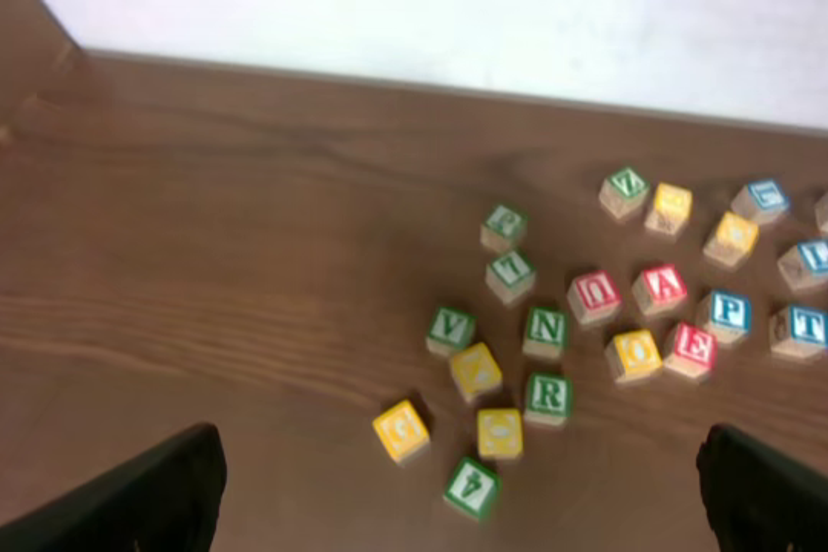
In the camera view, does sliding the yellow block at (500, 420) toward the blue block at (810, 321) mean moving it left or right?
A: right
B: left
Answer:
A
Turning the photo upside down by flipping it top to bottom, on which side would the blue block at (810, 321) appear, left or right?
A: left
B: right
Answer:
B
